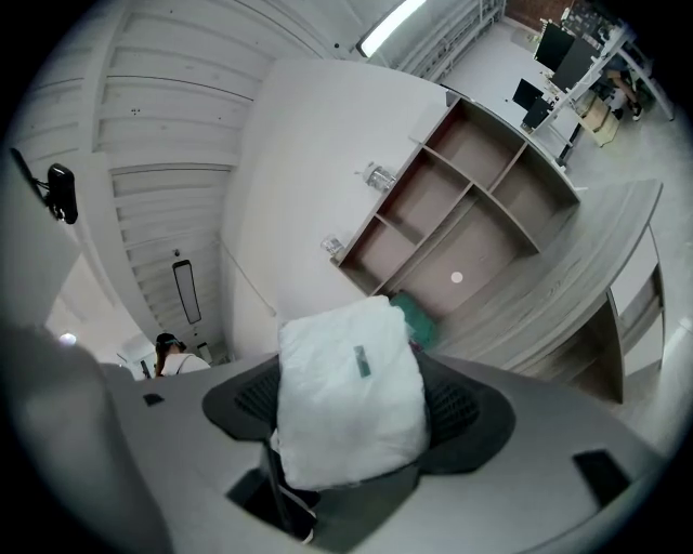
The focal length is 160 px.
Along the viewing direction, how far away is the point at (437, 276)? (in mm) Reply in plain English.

Around 682 mm.

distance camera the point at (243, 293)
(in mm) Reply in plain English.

It's roughly 1801 mm from the lens.

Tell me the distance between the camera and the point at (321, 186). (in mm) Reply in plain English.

The point at (321, 186) sits about 852 mm away.

